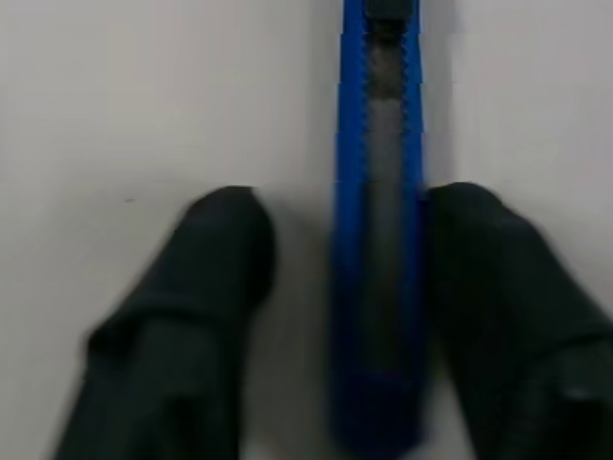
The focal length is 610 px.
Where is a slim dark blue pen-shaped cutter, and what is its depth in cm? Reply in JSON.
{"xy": [360, 303], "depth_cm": 9.6}
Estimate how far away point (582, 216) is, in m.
0.104
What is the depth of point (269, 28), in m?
0.126
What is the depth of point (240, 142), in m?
0.114
